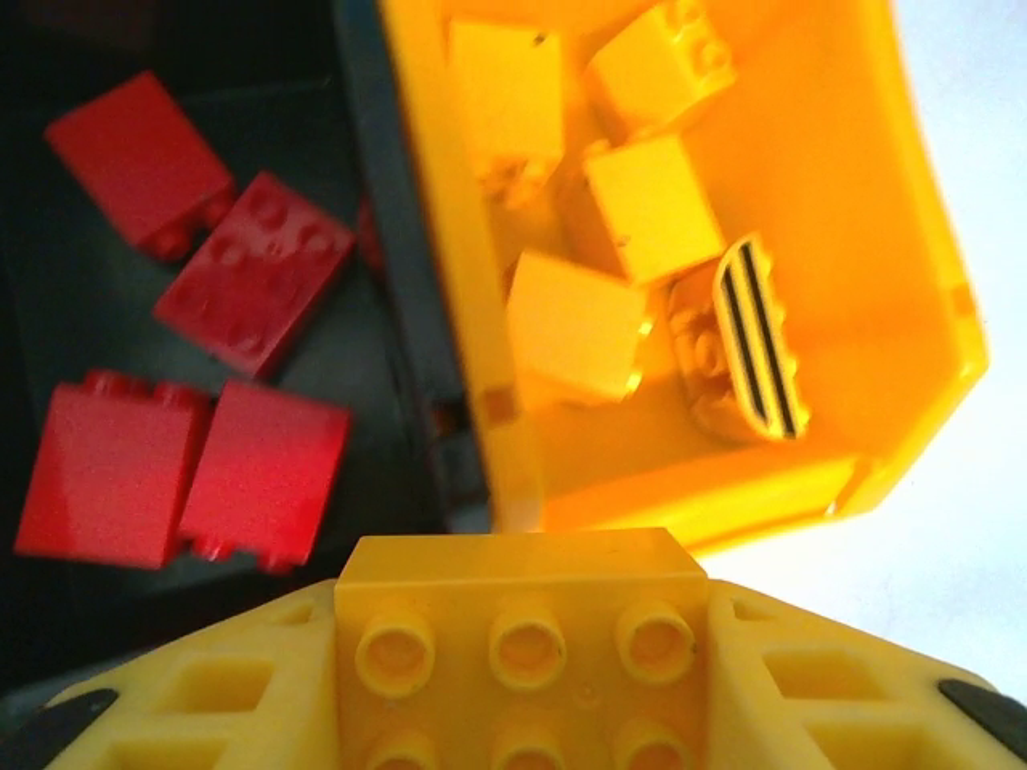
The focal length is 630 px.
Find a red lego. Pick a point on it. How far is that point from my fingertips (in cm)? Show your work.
Where the fingertips would meet: pixel (524, 618), depth ≈ 9.4 cm
Red lego: pixel (130, 145), depth ≈ 17.0 cm
Ahead = object depth - fingertip depth = 17.0 - 9.4 = 7.6 cm
Right of the fingertips ≈ -10.6 cm
Down from the fingertips ≈ -10.0 cm
Distance = sqrt(ahead^2 + right^2 + down^2) = sqrt(7.6^2 + (-10.6)^2 + (-10.0)^2) = 16.4 cm
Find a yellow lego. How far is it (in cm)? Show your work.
Location: (639, 223)
Edges: (606, 146), (665, 277)
Apparent size = sqrt((665 - 606)^2 + (277 - 146)^2) = 144 px
True size ≈ 4.2 cm
Distance from the camera = focal length * true size / apparent size = 630 * 4.2 / 144 = 18.4 cm
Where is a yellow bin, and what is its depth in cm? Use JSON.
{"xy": [807, 153], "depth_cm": 17.5}
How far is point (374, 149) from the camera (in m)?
0.123
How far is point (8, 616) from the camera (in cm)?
14.6
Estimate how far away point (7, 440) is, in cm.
16.0
